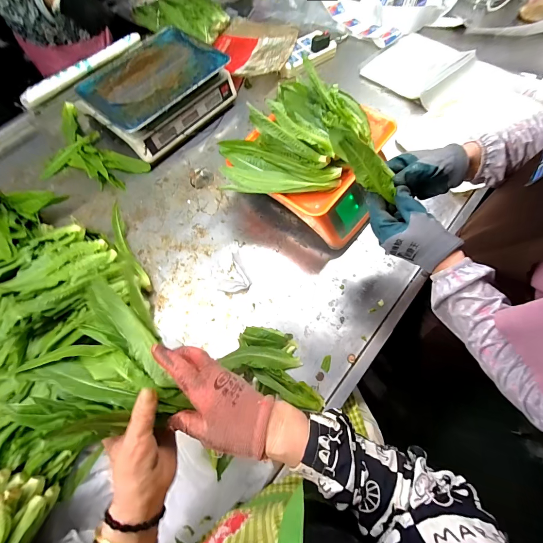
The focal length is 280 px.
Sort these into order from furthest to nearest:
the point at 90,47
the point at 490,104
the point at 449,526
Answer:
1. the point at 90,47
2. the point at 490,104
3. the point at 449,526

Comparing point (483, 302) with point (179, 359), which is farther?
point (483, 302)

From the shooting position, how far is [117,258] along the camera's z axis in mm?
569

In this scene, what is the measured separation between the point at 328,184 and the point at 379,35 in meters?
0.658

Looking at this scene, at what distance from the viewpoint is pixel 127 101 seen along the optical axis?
67.8 centimetres

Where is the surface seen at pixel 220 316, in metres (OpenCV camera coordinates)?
(-0.101, 0.089, 0.565)

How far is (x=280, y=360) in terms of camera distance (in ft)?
1.667

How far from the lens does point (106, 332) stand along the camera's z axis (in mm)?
342

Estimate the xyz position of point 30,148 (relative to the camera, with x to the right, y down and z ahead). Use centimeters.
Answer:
(-64.6, -33.0, 76.3)

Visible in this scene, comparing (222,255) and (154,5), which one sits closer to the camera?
(222,255)

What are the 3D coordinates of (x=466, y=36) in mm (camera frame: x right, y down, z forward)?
(591, -712, 862)

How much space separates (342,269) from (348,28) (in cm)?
84.7

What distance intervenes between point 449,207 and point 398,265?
0.622 feet

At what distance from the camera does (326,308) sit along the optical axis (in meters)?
0.561

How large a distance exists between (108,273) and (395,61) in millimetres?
945

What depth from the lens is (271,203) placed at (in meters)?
0.658

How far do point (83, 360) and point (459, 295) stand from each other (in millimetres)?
468

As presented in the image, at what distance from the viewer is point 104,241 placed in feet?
1.913

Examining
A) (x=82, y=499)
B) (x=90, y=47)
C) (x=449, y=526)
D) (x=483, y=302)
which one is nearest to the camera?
(x=449, y=526)

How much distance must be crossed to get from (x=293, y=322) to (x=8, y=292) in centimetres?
50.2

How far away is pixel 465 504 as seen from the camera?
268mm

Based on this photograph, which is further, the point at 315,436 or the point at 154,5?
the point at 154,5

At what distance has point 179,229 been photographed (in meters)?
0.649
